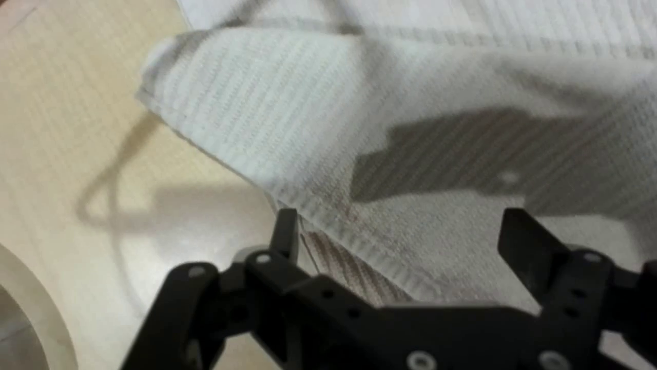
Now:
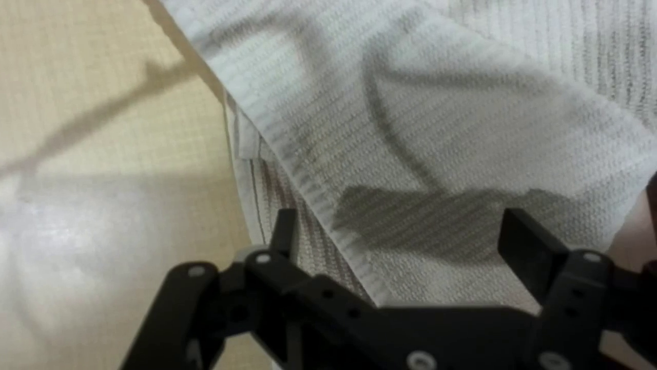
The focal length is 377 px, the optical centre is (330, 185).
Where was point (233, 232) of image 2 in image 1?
hidden
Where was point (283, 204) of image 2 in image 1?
[337, 260]
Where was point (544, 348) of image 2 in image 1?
on the gripper
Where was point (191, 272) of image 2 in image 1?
on the gripper
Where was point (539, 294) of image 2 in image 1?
on the gripper
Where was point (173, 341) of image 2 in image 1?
on the gripper
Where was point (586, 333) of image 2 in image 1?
on the gripper
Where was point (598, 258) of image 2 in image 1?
on the gripper
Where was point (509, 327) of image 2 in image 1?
on the gripper
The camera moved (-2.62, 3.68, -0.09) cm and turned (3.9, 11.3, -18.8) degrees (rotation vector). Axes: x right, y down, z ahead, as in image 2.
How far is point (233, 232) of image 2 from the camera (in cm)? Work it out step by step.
Match in image 1: hidden, so can't triangulate
Depth ≈ 20.5 cm
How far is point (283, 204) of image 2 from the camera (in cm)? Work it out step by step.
Match in image 1: (337, 260)
Lens distortion: small
With the camera's turn undone = (337, 260) rotated by (-3.9, -11.3, 18.8) degrees = (233, 274)
Parallax in y = 274 − 204 = 70 px
Pixels from centre = 274 − 185 = 89 px
Depth = (focal length × move down − pixels from centre × move ahead) ÷ parallax = (377 × 3.68 − 89 × (-0.09)) ÷ 70 = (1387.36 − (-8.01)) ÷ 70 = 1395.37 ÷ 70 = 19.9 cm
